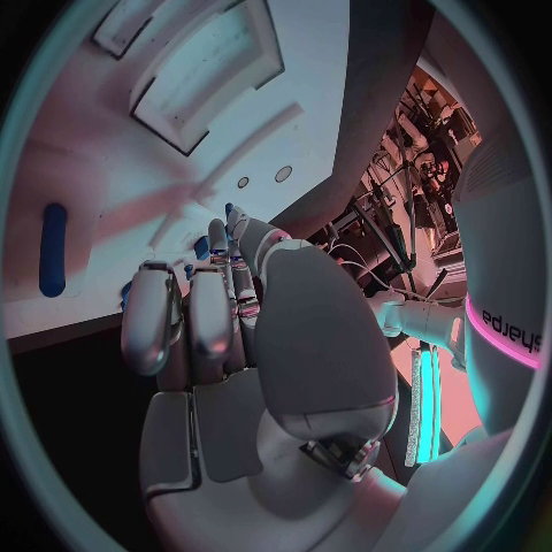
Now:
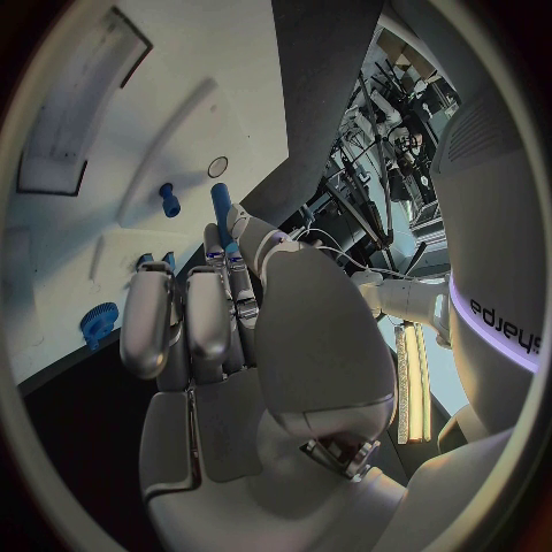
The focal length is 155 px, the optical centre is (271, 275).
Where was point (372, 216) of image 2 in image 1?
[396, 239]
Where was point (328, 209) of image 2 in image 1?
[352, 229]
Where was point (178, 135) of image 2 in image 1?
[267, 140]
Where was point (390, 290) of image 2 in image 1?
[411, 311]
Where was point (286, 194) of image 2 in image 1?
[321, 209]
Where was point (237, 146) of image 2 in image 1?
[300, 160]
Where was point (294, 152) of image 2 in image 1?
[336, 171]
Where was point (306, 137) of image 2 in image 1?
[347, 160]
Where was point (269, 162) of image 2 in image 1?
[317, 177]
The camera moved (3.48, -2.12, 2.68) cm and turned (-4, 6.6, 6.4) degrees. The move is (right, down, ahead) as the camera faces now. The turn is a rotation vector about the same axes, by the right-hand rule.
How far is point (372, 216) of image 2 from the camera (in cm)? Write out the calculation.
Same point in image 1: (396, 239)
Lens distortion: too large to triangulate
Estimated depth: about 57.9 cm
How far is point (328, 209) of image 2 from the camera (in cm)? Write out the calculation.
Same point in image 1: (352, 229)
Lens distortion: too large to triangulate
Estimated depth: about 152.9 cm
